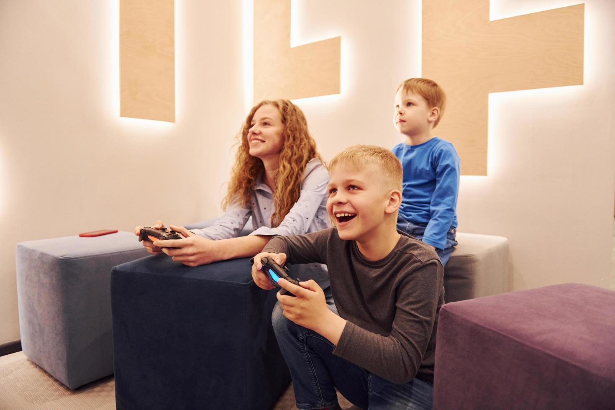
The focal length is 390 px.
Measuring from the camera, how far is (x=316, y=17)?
2621mm

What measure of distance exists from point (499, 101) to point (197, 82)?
73.5 inches

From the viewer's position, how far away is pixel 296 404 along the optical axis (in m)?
1.19

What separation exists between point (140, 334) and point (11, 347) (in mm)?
1090

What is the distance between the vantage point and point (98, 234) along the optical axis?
174 cm

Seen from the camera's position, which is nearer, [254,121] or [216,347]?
[216,347]

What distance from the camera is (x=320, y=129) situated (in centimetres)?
265

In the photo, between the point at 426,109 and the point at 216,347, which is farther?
the point at 426,109

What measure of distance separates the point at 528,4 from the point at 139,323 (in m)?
2.18

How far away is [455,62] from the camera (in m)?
2.11

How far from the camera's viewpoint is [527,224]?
197 cm

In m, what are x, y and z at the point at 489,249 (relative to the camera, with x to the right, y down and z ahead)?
(0.80, 0.19, 1.71)

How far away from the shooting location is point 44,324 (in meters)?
1.47

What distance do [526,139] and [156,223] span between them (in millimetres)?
1754

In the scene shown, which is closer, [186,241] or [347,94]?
[186,241]

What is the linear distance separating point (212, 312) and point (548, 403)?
769mm

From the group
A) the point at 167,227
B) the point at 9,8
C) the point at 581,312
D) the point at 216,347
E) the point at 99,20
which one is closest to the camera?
the point at 581,312

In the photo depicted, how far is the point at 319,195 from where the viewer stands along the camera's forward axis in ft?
4.57

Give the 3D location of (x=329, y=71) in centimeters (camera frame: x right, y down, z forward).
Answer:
(14, -87, 256)

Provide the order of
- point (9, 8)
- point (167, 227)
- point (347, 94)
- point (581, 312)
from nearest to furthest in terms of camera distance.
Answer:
point (581, 312), point (167, 227), point (9, 8), point (347, 94)

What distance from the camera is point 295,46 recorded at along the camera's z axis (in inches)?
107

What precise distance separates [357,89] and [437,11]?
62cm

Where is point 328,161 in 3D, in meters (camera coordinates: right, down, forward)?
(0.14, -0.29, 2.64)
